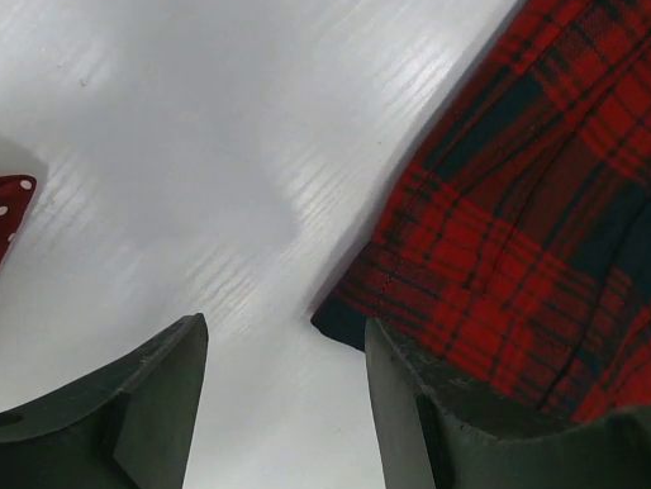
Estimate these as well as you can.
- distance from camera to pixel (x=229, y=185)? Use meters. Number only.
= 0.170
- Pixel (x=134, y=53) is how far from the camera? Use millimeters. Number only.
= 148
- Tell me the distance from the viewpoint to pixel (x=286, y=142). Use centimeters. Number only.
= 17.0
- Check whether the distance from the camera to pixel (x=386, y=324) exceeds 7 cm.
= Yes.
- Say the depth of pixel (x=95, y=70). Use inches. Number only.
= 5.8
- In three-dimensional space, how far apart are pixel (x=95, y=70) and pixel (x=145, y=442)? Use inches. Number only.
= 4.3
